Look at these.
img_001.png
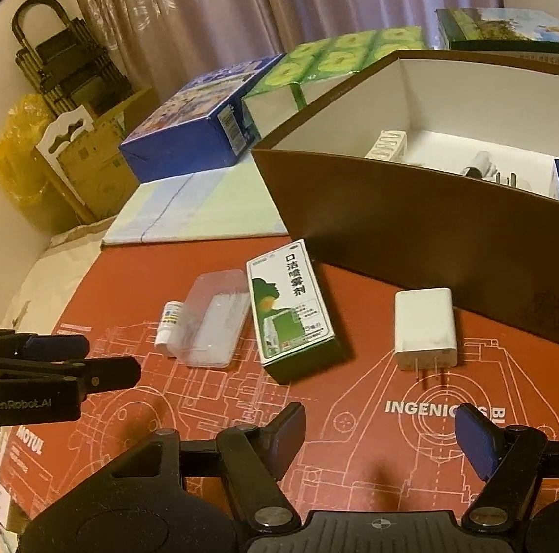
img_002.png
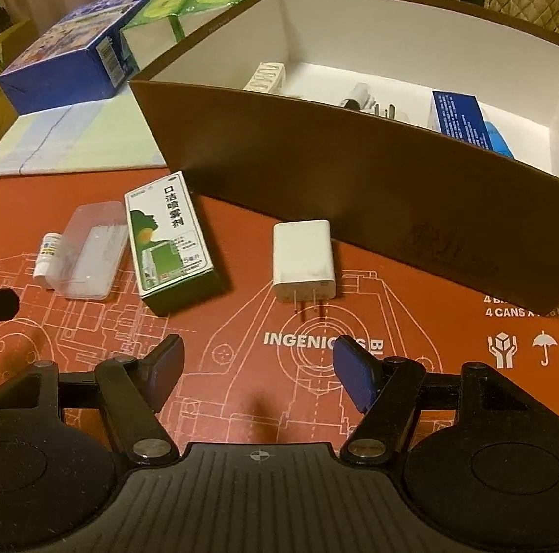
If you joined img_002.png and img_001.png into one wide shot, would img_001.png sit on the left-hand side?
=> yes
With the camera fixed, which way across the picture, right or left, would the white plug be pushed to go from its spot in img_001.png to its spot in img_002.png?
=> left
